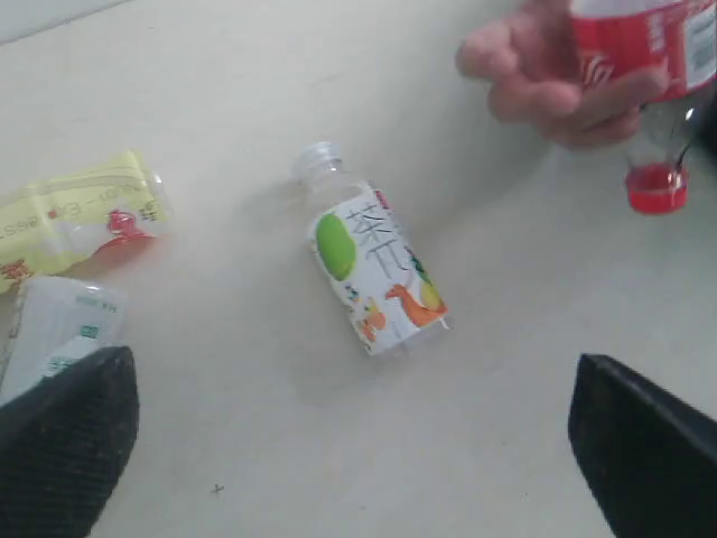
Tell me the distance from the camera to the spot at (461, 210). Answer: approx. 50.3 cm
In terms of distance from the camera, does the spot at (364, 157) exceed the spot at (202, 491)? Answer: yes
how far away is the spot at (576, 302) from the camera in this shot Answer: approx. 50.5 cm
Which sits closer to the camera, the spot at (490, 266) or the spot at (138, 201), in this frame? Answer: the spot at (138, 201)
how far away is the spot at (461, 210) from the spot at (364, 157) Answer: approx. 10.0 cm
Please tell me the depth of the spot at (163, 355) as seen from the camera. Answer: approx. 40.4 cm
